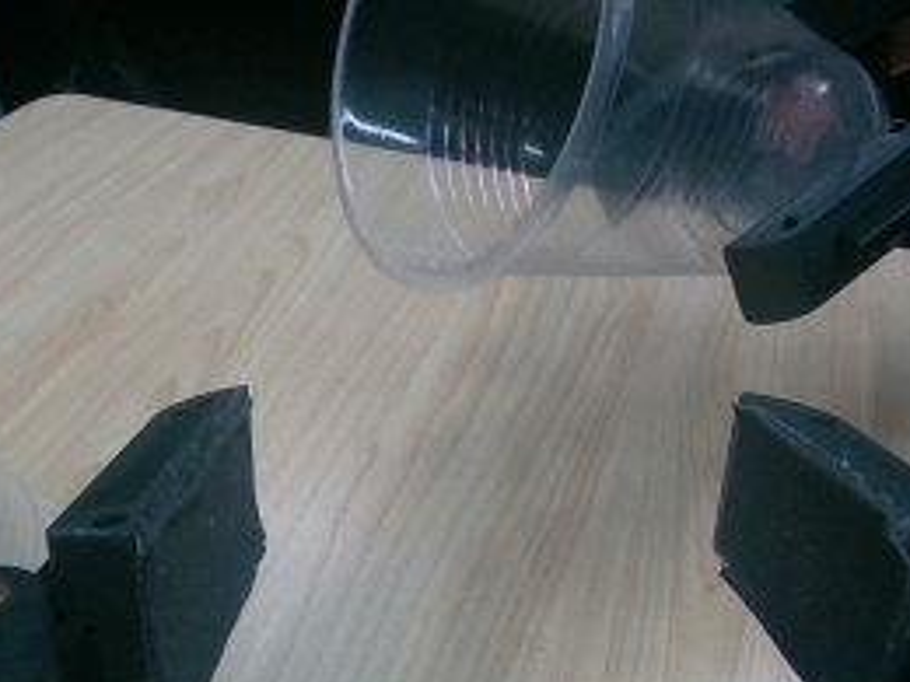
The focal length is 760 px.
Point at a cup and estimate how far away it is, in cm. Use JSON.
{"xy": [484, 113], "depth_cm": 14.8}
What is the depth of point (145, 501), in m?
0.075
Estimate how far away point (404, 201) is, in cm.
14.1
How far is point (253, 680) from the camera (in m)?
0.228
